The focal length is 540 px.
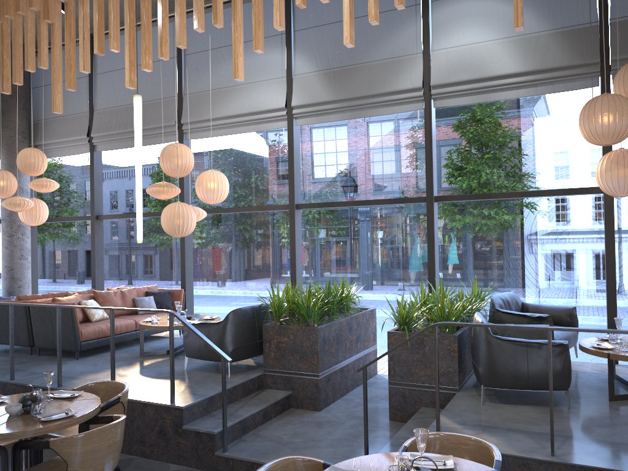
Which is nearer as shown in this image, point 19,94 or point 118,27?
point 118,27

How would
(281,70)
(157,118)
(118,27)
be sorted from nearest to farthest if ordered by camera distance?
(118,27) → (281,70) → (157,118)

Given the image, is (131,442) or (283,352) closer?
(131,442)

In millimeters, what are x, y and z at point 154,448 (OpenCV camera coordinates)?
(-1485, 1981, 5055)

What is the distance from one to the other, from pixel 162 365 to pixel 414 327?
3.09m

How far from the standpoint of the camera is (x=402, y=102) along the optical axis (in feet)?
24.0

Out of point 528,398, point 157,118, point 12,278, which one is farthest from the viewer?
point 12,278

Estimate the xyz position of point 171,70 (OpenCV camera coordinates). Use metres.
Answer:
(-2.39, -2.76, 9.12)

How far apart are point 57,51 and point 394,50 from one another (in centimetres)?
423

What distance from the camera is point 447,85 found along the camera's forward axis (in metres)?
7.06

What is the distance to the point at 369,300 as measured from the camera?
65.8 ft

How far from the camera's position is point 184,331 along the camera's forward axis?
20.6 feet

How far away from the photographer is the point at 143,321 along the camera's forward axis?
741cm

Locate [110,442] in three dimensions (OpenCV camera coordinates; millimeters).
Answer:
(-1417, 1438, 3779)

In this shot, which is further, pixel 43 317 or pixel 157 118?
pixel 157 118

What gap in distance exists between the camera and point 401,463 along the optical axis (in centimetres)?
271

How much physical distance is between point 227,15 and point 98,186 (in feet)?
12.8

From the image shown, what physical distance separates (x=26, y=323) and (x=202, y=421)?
3.72m

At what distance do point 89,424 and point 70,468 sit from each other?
2.10 feet

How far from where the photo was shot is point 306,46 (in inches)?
315

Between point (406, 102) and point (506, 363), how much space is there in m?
3.96

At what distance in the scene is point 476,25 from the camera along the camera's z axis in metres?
6.91

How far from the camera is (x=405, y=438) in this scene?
14.7 feet
